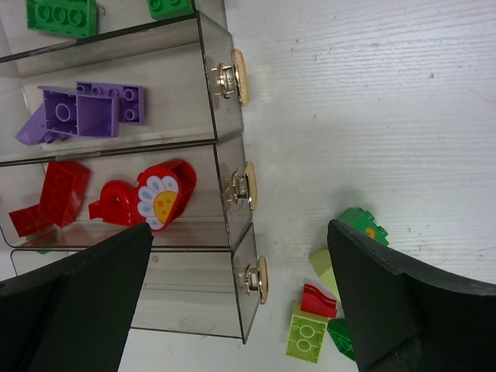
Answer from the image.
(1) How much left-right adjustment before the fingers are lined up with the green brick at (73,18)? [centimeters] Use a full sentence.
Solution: Taken left-right from the claw, the green brick at (73,18) is located 14.8 cm left.
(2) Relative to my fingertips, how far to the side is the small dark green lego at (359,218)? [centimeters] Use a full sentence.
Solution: For the fingers to line up with the small dark green lego at (359,218), the hand should shift 8.9 cm right.
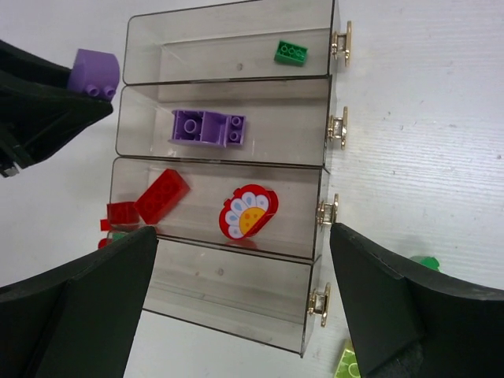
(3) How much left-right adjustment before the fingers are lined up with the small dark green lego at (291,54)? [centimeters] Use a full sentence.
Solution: Taken left-right from the claw, the small dark green lego at (291,54) is located 4.7 cm right.
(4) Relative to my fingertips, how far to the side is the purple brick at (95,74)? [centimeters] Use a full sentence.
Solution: For the fingers to line up with the purple brick at (95,74), the hand should shift 11.8 cm left.
